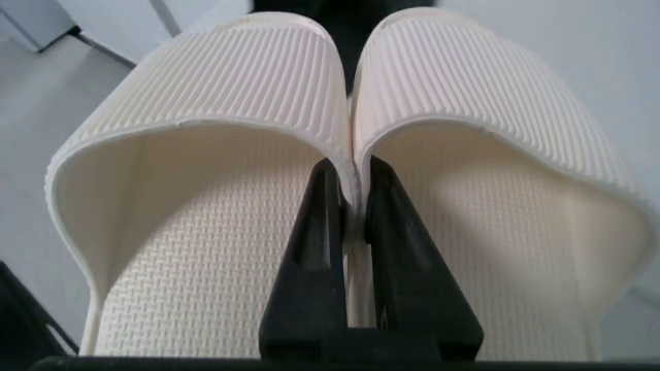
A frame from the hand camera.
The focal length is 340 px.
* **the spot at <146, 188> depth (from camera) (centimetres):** 14.6
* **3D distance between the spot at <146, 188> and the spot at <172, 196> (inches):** 0.4
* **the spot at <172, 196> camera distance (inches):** 5.8
